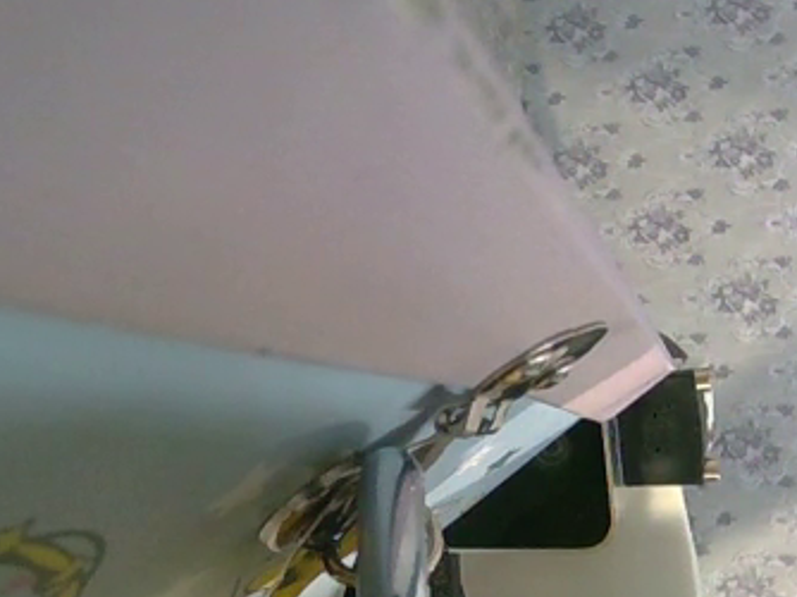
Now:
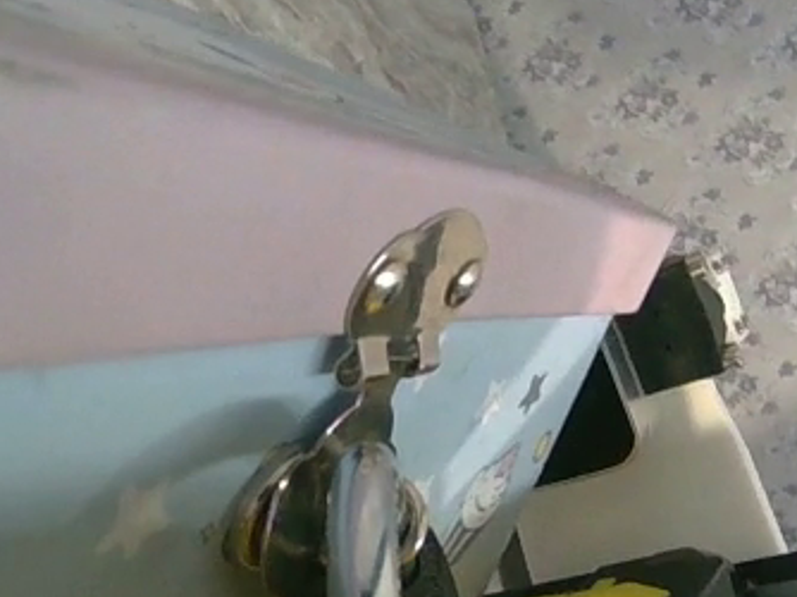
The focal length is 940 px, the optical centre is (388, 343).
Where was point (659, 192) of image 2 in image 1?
[647, 179]
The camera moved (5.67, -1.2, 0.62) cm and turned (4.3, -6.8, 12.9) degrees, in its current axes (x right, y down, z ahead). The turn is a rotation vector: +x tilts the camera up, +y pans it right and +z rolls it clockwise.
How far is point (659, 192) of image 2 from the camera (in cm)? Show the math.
Same point in image 1: (647, 179)
Lens distortion: small
Without the rotation = (647, 179) rotated by (-4.3, 6.8, -12.9) degrees = (729, 178)
Parallax in x = 729 − 659 = 70 px
Pixels from centre = 729 − 388 = 341 px
Depth = (focal length × move right − pixels from centre × move ahead) ÷ parallax = (940 × 5.67 − 341 × 0.62) ÷ 70 = (5329.8 − 211.42) ÷ 70 = 5118.38 ÷ 70 = 73.1 cm
